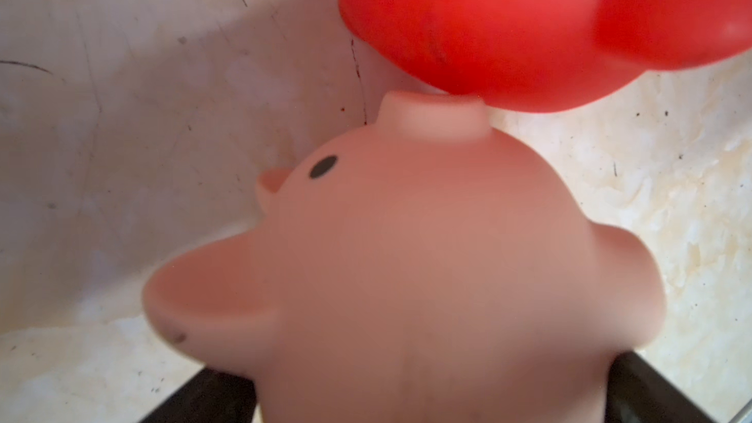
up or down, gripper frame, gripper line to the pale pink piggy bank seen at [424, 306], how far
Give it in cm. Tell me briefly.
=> Roughly 3.6 cm up.
